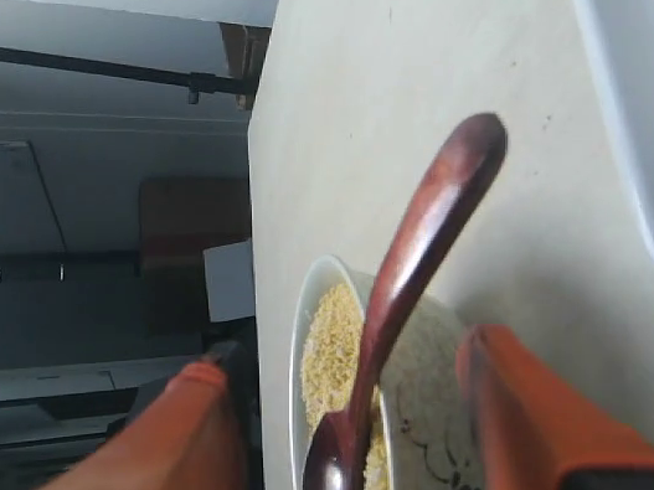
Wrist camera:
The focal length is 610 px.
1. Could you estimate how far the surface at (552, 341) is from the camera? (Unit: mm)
179 millimeters
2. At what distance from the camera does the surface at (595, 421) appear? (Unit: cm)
8.3 centimeters
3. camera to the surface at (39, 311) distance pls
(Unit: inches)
93.1 inches
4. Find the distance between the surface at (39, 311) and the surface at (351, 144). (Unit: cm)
229.3 centimeters
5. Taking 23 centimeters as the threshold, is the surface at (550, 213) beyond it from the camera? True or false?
false
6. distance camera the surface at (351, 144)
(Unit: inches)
14.6 inches
